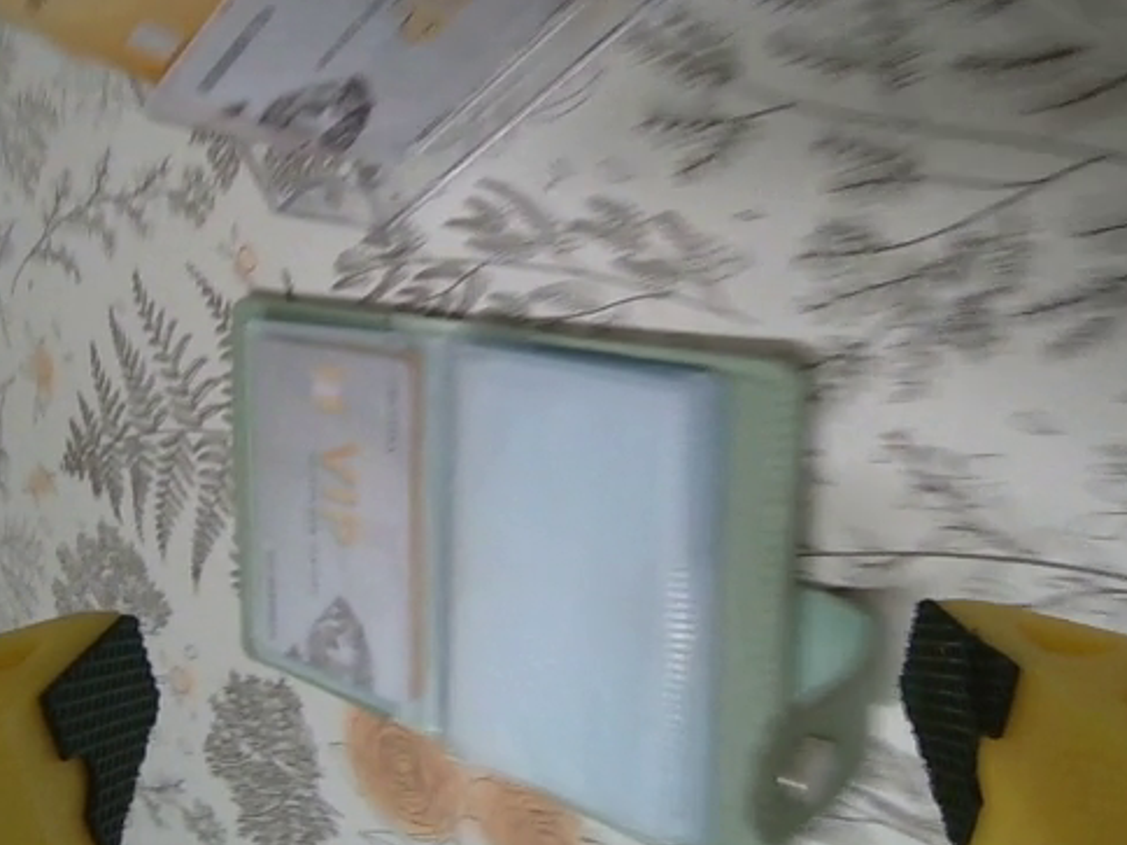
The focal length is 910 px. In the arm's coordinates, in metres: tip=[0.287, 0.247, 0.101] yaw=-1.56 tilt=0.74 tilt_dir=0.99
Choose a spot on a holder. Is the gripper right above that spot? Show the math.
Holder: pixel (511, 559)
Going straight down, the gripper lands at: (814, 475)
Offset right in the image ≈ -0.063 m
Offset up in the image ≈ -0.025 m
Image right, in the arm's axes = (cos(yaw), sin(yaw)) = (cos(-1.56), sin(-1.56)) = (0.011, -1.000)
Image up, in the arm's axes = (-sin(yaw), cos(yaw)) = (1.000, 0.011)
Move = offset right × image right + offset up × image up = -0.063 × (0.011, -1.000) + (-0.025) × (1.000, 0.011) = (-0.026, 0.063) m
New position = tip + move = (0.287, 0.247) + (-0.026, 0.063) = (0.261, 0.310) m
Distance to move = √((-0.026)² + 0.063²) = 0.068 m
Lined up (within 0.02 m)? 0.068 ≥ 0.02, so no
